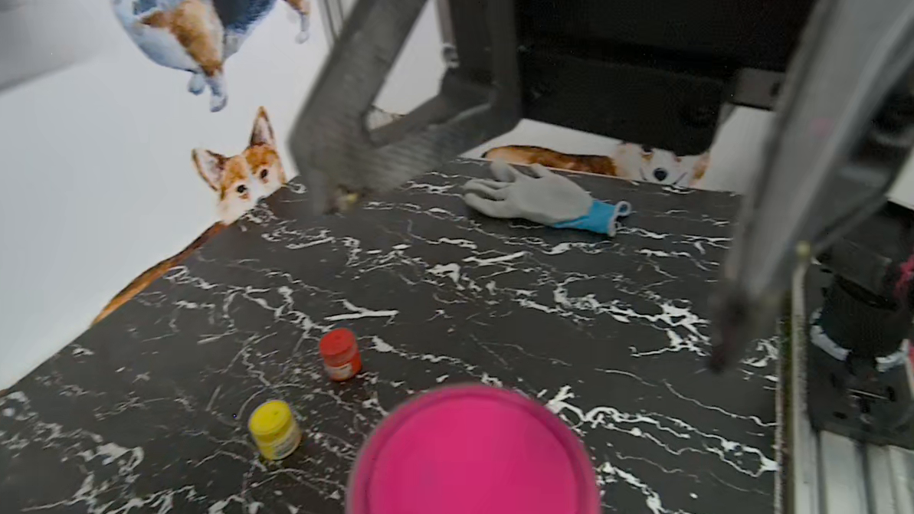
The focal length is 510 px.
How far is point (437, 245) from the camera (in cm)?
64.9
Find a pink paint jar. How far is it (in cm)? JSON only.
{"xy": [473, 486], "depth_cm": 6.6}
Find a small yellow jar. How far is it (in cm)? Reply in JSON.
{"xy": [273, 426], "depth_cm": 41.8}
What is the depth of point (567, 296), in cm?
55.7
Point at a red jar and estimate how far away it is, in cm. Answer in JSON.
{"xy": [335, 346], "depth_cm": 47.9}
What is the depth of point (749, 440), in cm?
40.9
